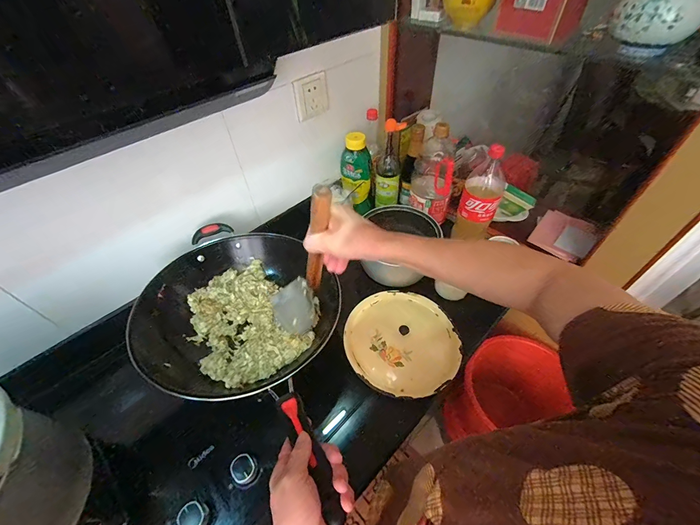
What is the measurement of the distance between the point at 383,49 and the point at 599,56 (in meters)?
0.449

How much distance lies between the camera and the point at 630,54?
1.755 feet

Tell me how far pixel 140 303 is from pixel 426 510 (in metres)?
0.556

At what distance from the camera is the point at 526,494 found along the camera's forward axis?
211 millimetres

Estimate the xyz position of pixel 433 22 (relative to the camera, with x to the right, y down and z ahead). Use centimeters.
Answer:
(19.3, -55.6, 71.3)

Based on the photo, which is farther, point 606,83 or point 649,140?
point 649,140

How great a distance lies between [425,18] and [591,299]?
0.721 m

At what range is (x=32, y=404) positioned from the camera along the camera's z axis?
46.7 cm

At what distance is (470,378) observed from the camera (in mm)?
821

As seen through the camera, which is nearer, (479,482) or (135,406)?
(479,482)

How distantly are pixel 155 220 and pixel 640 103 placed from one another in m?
1.097

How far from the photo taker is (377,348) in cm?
64.3

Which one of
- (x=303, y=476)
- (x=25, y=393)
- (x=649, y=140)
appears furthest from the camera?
(x=649, y=140)

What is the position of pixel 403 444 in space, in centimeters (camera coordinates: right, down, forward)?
(9.6, 32.5, 55.1)

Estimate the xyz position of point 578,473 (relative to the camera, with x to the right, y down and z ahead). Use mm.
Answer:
(150, 138, 203)

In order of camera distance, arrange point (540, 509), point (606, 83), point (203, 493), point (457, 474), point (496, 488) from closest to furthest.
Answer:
point (540, 509) → point (496, 488) → point (457, 474) → point (203, 493) → point (606, 83)

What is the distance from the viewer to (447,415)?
0.568 metres

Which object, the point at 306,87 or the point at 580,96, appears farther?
the point at 580,96

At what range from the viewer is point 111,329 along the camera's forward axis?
0.591 meters

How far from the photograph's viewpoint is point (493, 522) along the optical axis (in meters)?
0.209

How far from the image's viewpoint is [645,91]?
0.597m

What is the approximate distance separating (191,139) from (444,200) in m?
0.647

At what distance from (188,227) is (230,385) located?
46.0cm
